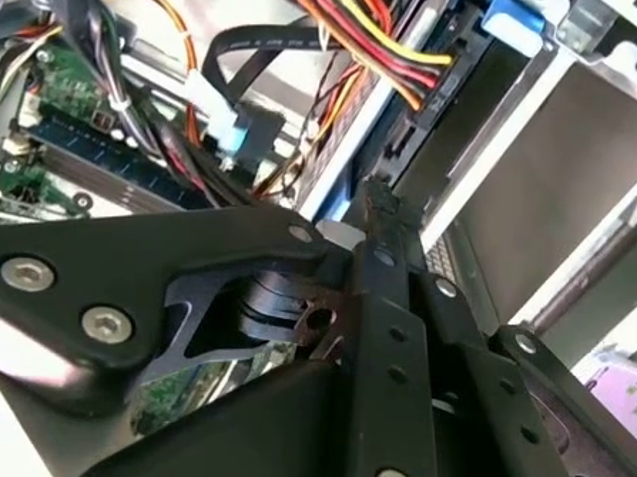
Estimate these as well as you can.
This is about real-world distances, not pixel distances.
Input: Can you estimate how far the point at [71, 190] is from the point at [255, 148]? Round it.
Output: approx. 23 centimeters
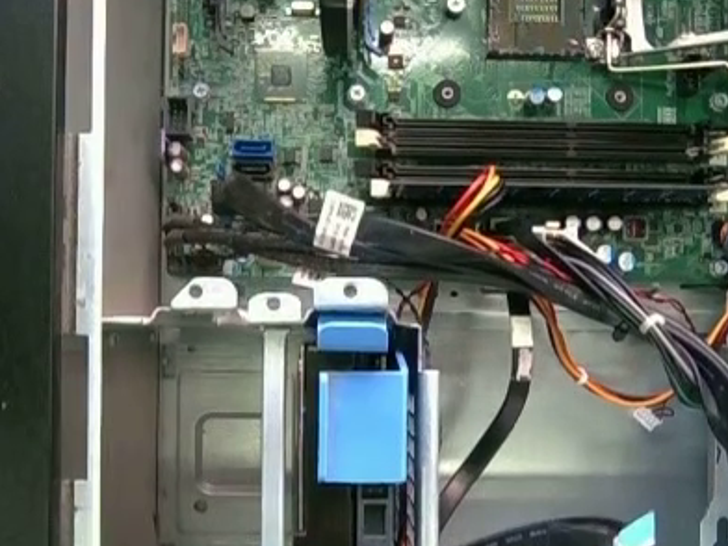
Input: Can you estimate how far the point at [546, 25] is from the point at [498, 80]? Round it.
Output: approx. 3 centimeters
